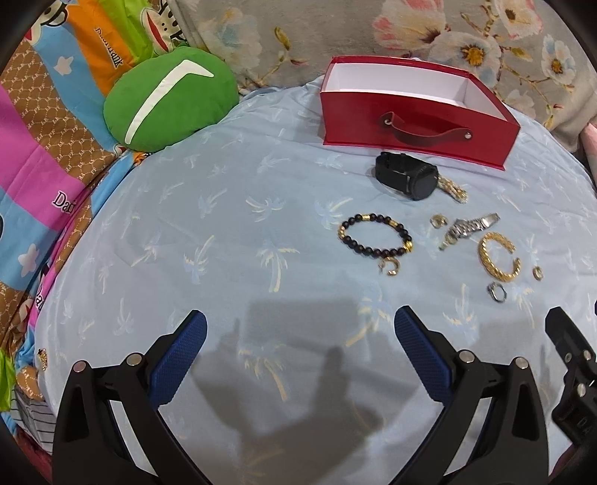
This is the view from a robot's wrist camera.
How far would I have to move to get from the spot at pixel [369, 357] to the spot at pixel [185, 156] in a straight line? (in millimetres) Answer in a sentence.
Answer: The spot at pixel [185, 156] lies at a distance from the spot at pixel [369, 357] of about 443 millimetres.
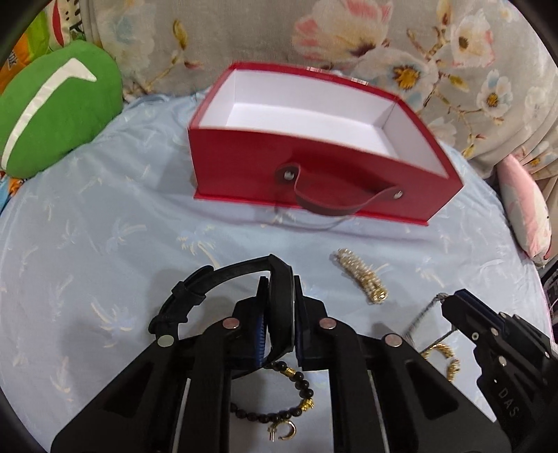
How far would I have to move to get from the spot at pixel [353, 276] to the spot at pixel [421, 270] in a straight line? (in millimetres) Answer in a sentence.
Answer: The spot at pixel [421, 270] lies at a distance from the spot at pixel [353, 276] of about 101 millimetres.
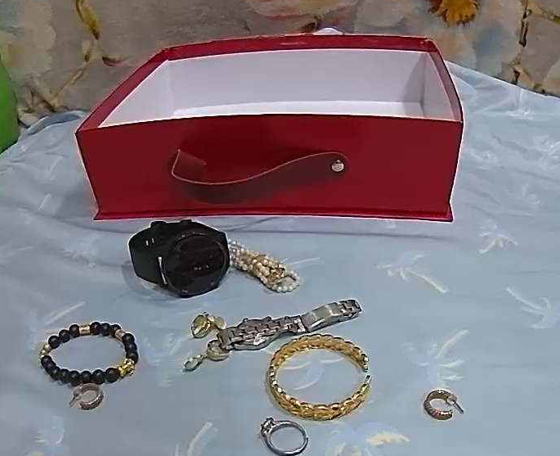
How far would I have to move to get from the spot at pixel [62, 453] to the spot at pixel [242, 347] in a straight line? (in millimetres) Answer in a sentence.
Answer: The spot at pixel [242, 347] lies at a distance from the spot at pixel [62, 453] of about 122 millimetres.
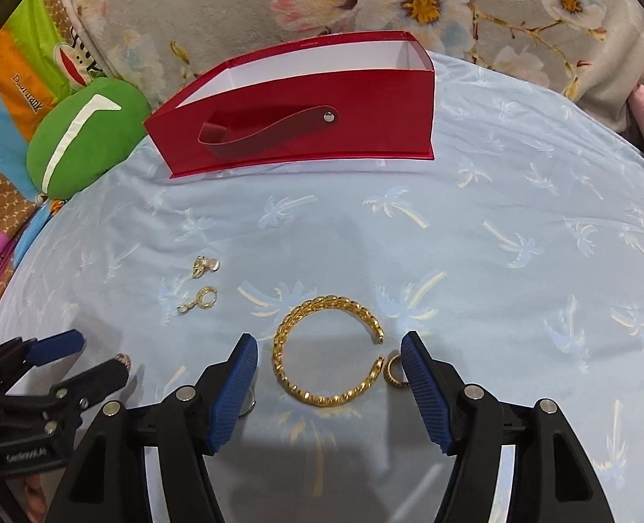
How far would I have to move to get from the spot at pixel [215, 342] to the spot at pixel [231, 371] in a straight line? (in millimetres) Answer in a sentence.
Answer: The spot at pixel [231, 371] lies at a distance from the spot at pixel [215, 342] of about 67 millimetres.
